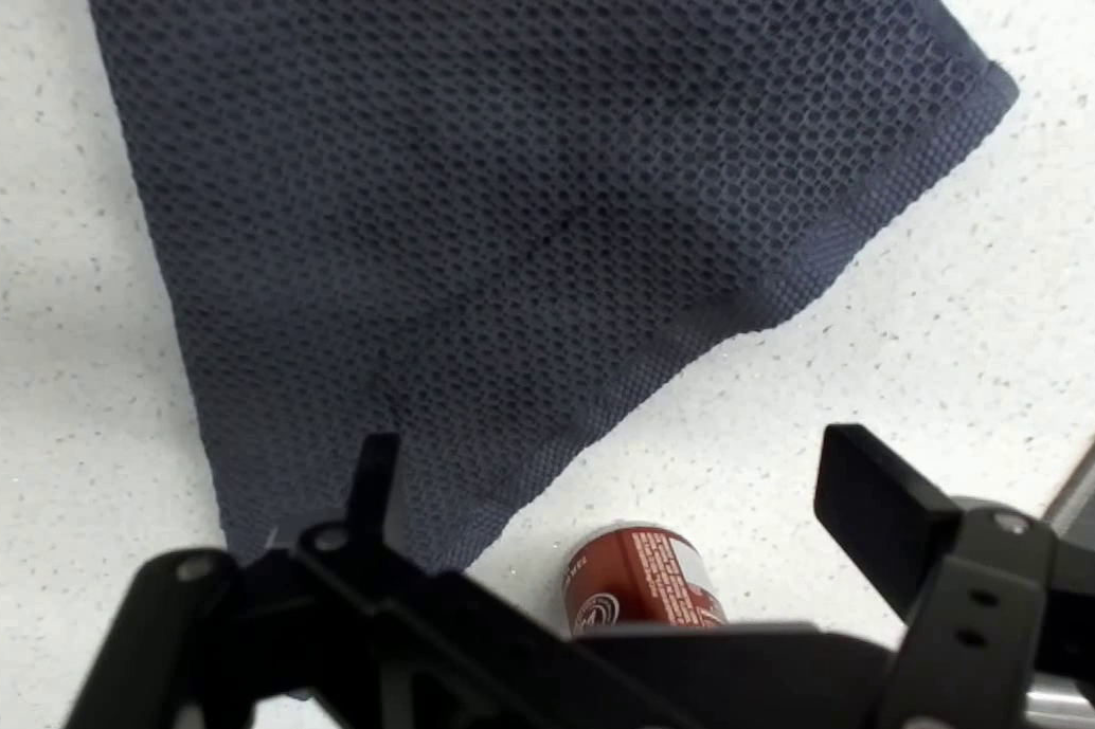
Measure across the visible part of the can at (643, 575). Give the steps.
Actual size ≈ 5.3 cm
Endpoints: (563, 581), (706, 572)
Size in pixels = √((706 - 563)² + (581 - 572)²) = 143 px
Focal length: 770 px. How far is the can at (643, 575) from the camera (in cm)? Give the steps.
Distance = focal length · actual size / size in pixels = 770 · 5.3 / 143 = 28.5 cm
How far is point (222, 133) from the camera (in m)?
0.208
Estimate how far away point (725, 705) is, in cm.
8.3
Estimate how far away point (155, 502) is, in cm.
29.3
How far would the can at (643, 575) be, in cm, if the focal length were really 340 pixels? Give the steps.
Distance = focal length · actual size / size in pixels = 340 · 5.3 / 143 = 12.6 cm
